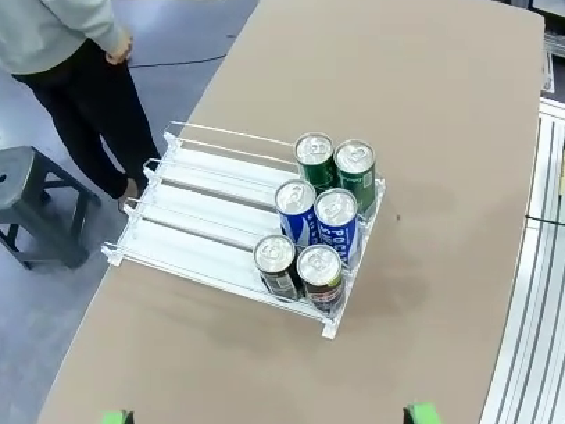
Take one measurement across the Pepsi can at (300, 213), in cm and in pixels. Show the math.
Real size ≈ 4.2 cm
Endpoints: (279, 215), (313, 212)
Size in pixels = sqrt((313 - 279)^2 + (215 - 212)^2) = 34 px
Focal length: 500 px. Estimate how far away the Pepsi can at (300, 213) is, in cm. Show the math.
Distance from the camera = focal length * real size / size in pixels = 500 * 4.2 / 34 = 61.8 cm
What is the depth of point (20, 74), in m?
1.106
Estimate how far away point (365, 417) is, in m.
0.621
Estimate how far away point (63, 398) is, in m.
0.702
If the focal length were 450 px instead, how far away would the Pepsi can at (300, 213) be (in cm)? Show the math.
Distance from the camera = focal length * real size / size in pixels = 450 * 4.2 / 34 = 55.6 cm
